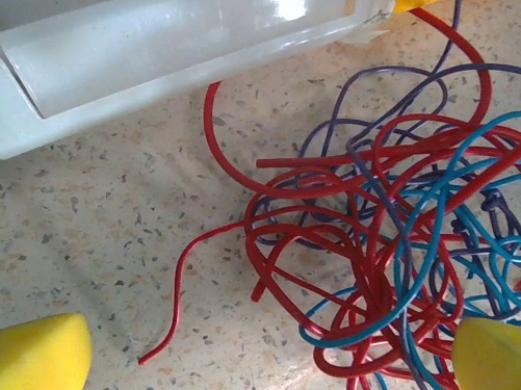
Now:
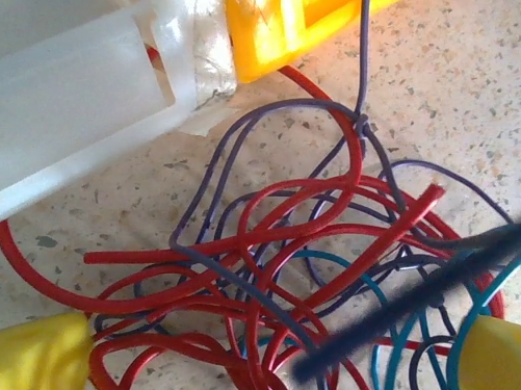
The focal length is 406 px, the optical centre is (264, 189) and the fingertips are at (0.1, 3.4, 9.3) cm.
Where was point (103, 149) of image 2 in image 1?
[290, 42]
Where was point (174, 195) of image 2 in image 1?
[311, 103]
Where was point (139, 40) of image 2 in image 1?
out of view
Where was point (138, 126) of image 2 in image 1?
[322, 27]
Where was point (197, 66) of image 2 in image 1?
out of view
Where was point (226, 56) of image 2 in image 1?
out of view
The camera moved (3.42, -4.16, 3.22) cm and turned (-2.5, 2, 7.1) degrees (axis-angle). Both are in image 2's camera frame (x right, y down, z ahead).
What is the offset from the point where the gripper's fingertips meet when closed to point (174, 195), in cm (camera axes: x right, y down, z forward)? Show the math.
In image 1: (311, 103)
Lens distortion: small
Corrected for the turn = (311, 103) rotated by (2.5, -2, -7.1) degrees = (285, 80)
Parallax in y = 80 - 195 = -115 px
Pixels from centre = 80 - 189 = -109 px
Depth = (focal length * move down - pixels from centre * move ahead) / parallax = (406 * (-4.16) - (-109) * 3.22) / (-115) = (-1688.96 - (-350.98)) / (-115) = -1337.98 / (-115) = 11.6 cm
Right of the camera = (x - centre x) * depth / focal length = (174 - 264) * 11.6 / 406 = -2.6 cm
Down from the camera = (y - centre y) * depth / focal length = (195 - 189) * 11.6 / 406 = 0.2 cm
From the fingertips = (right, down, depth) - fingertips = (-2.6, 0.2, 11.6) - (0.1, 3.4, 9.3) = (-2.7, -3.2, 2.3) cm
If I closed now, would that point be between the fingertips? no
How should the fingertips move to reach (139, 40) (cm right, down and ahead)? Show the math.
In image 1: out of view, so can't triangulate
Depth ≈ 7.4 cm
Right of the camera = (x - centre x) * depth / focal length = (139 - 264) * 7.4 / 406 = -2.3 cm
Down from the camera = (y - centre y) * depth / focal length = (40 - 189) * 7.4 / 406 = -2.7 cm
From the fingertips = (right, down, depth) - fingertips = (-2.3, -2.7, 7.4) - (0.1, 3.4, 9.3) = (-2.4, -6.1, -1.9) cm
If I closed now, would that point be between the fingertips? no
